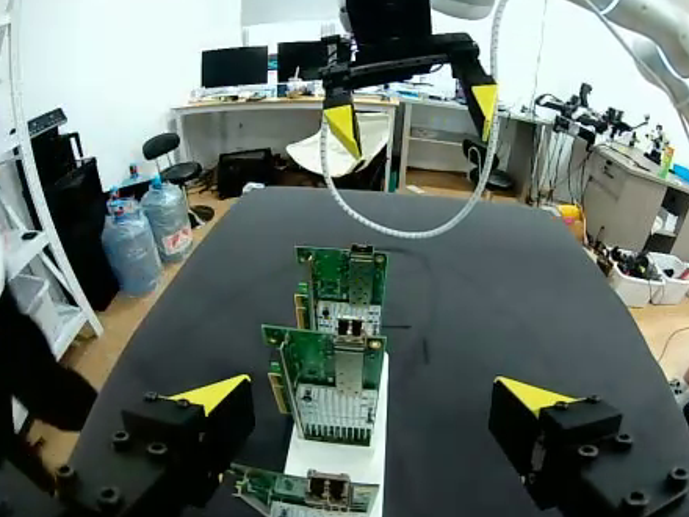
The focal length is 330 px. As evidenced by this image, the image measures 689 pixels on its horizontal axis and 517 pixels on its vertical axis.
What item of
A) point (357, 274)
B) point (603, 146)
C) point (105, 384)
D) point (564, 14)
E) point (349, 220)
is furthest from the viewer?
point (564, 14)

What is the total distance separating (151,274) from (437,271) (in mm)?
1555

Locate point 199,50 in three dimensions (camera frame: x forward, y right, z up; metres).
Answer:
(2.420, -1.392, 1.922)

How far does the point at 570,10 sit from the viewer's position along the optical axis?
1.780m

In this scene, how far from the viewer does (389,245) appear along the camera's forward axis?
0.508m

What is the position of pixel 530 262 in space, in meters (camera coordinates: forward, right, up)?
(0.470, 0.297, -0.006)

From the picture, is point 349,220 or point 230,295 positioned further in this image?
point 349,220

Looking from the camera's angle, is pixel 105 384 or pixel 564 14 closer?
pixel 105 384

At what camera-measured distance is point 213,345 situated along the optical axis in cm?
33.9

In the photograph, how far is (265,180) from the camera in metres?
2.587

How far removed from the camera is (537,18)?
76.91 inches

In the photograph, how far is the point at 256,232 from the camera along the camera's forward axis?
53.7 cm

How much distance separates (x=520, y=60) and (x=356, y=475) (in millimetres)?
3168

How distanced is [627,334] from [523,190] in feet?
8.003

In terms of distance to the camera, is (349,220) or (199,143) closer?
(349,220)

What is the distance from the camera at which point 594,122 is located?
149.3 cm

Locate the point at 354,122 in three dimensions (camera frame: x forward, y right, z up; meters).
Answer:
(0.220, 0.006, 0.096)

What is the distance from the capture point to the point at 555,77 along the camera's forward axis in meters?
2.177

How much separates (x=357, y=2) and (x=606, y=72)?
3.312m

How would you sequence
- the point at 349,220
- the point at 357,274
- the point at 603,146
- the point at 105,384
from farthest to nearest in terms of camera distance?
1. the point at 603,146
2. the point at 349,220
3. the point at 105,384
4. the point at 357,274

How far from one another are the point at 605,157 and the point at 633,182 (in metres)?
0.263

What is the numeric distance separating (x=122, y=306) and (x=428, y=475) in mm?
1720

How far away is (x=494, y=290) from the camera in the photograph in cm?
41.6
